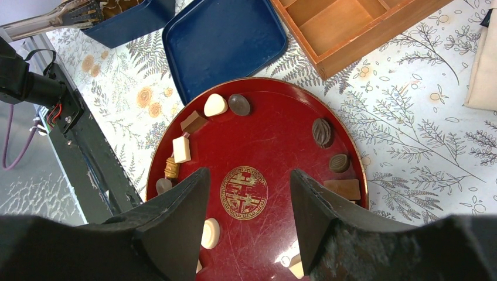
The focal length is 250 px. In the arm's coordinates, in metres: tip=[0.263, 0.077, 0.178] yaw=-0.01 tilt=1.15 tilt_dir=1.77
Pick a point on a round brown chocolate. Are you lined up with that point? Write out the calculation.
Round brown chocolate: at (340, 161)
Spot straight below the gripper: (310, 188)
Offset right in the picture ≈ 0.037 m
Offset up in the picture ≈ 0.027 m
Picture right, in the arm's axes = (cos(yaw), sin(yaw)) = (cos(-0.01), sin(-0.01)) = (1.000, -0.010)
Picture up, in the arm's axes = (-sin(yaw), cos(yaw)) = (0.010, 1.000)
Move = offset right × picture right + offset up × picture up = 0.037 × (1.000, -0.010) + 0.027 × (0.010, 1.000) = (0.037, 0.027) m
Target = tip + move = (0.263, 0.077) + (0.037, 0.027) = (0.300, 0.104) m
Length of the move = √(0.037² + 0.027²) = 0.046 m
Lined up (within 0.02 m)? 0.046 ≥ 0.02, so no
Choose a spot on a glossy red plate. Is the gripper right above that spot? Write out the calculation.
Glossy red plate: at (251, 147)
Spot straight below the gripper: (310, 188)
Offset right in the picture ≈ -0.077 m
Offset up in the picture ≈ 0.055 m
Picture right, in the arm's axes = (cos(yaw), sin(yaw)) = (cos(-0.01), sin(-0.01)) = (1.000, -0.010)
Picture up, in the arm's axes = (-sin(yaw), cos(yaw)) = (0.010, 1.000)
Move = offset right × picture right + offset up × picture up = -0.077 × (1.000, -0.010) + 0.055 × (0.010, 1.000) = (-0.076, 0.056) m
Target = tip + move = (0.263, 0.077) + (-0.076, 0.056) = (0.187, 0.133) m
Length of the move = √((-0.076)² + 0.056²) = 0.094 m
Lined up (within 0.02 m)? 0.094 ≥ 0.02, so no
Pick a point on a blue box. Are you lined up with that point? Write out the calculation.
Blue box: at (143, 19)
Spot straight below the gripper: (310, 188)
Offset right in the picture ≈ -0.266 m
Offset up in the picture ≈ 0.297 m
Picture right, in the arm's axes = (cos(yaw), sin(yaw)) = (cos(-0.01), sin(-0.01)) = (1.000, -0.010)
Picture up, in the arm's axes = (-sin(yaw), cos(yaw)) = (0.010, 1.000)
Move = offset right × picture right + offset up × picture up = -0.266 × (1.000, -0.010) + 0.297 × (0.010, 1.000) = (-0.263, 0.300) m
Target = tip + move = (0.263, 0.077) + (-0.263, 0.300) = (0.000, 0.377) m
Length of the move = √((-0.263)² + 0.300²) = 0.399 m
Lined up (within 0.02 m)? 0.399 ≥ 0.02, so no
